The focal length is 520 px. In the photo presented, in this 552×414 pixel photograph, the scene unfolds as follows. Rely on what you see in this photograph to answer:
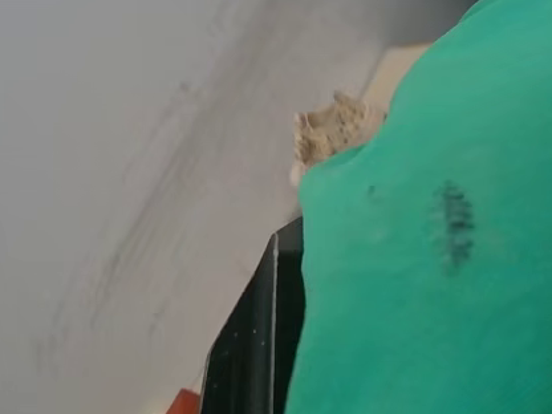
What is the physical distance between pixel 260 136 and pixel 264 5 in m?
0.179

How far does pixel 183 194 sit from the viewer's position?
0.733 m

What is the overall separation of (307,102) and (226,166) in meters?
0.147

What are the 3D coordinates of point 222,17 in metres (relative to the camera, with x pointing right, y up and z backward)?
(-0.073, 0.256, -0.696)

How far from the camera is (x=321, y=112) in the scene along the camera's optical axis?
639 millimetres

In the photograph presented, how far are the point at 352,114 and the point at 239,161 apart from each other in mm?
207

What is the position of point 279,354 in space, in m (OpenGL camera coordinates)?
(0.000, -0.019, -0.068)

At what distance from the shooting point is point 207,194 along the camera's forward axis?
739 mm

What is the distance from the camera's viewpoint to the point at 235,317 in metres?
0.076

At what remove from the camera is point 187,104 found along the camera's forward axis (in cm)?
70.8

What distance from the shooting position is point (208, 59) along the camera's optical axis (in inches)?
27.71

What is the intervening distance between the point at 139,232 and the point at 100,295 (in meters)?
0.100

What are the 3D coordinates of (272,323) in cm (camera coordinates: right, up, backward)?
(0.0, -1.5, -7.0)

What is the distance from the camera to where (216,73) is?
0.712 metres

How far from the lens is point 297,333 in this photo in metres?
0.068

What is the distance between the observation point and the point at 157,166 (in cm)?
71.3

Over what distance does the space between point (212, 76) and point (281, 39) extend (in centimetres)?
11.0

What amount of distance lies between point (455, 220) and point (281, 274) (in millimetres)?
25
